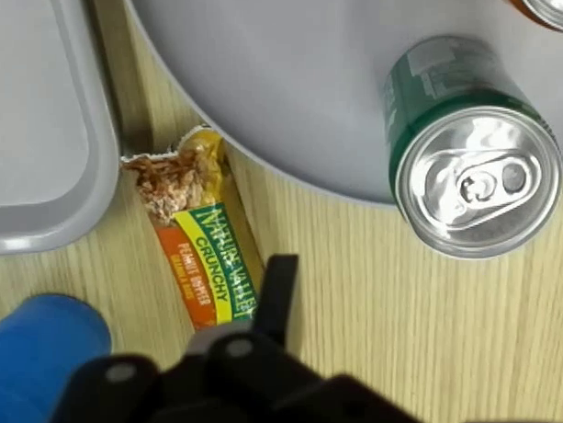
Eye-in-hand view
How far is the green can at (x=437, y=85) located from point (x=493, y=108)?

About 30 millimeters.

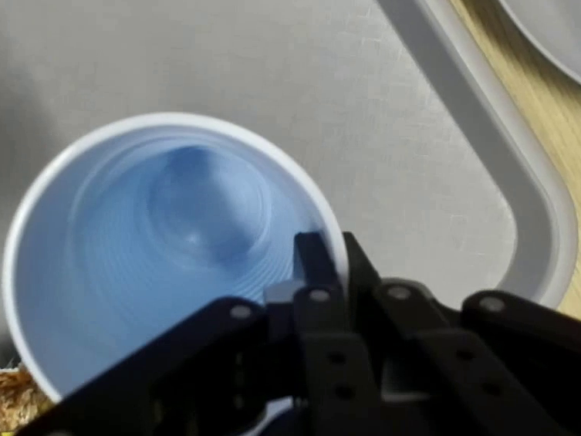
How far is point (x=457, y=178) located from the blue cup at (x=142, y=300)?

About 154 millimeters.

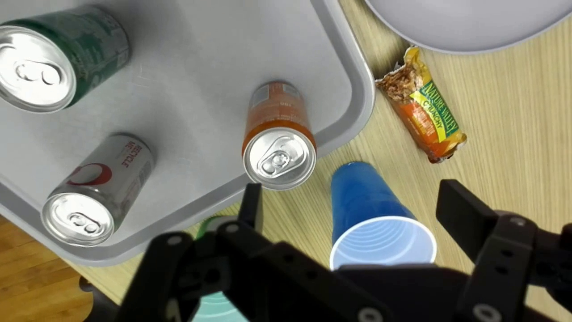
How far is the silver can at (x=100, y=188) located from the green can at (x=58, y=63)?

About 102 millimeters.

